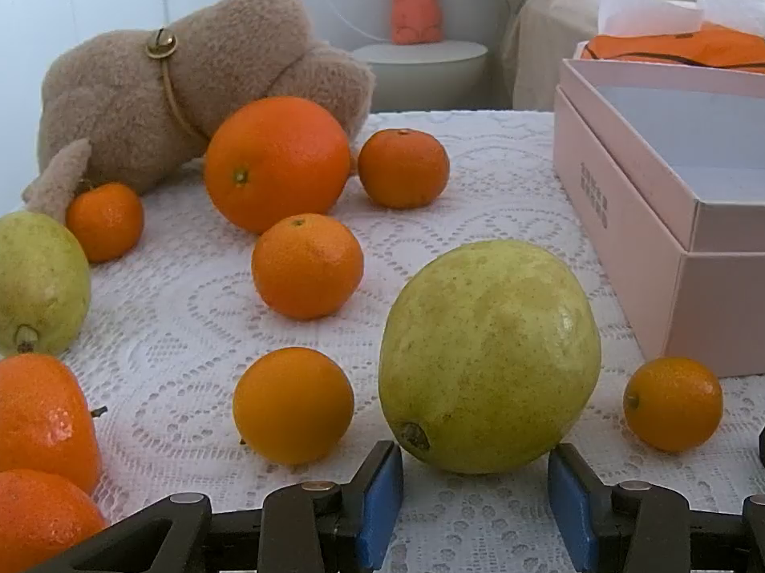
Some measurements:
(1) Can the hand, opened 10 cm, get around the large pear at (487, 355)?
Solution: yes
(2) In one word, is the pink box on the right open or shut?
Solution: Open
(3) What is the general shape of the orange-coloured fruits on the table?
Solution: Roughly spherical
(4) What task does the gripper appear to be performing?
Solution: Grasping a green fruit
